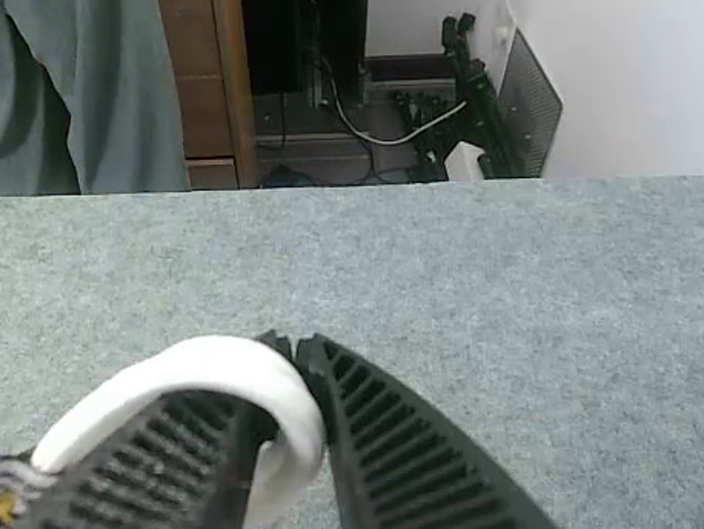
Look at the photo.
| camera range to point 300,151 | 156.8 centimeters. |
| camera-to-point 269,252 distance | 51.8 centimeters. |
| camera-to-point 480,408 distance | 43.9 centimeters. |
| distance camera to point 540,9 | 118.8 centimeters. |
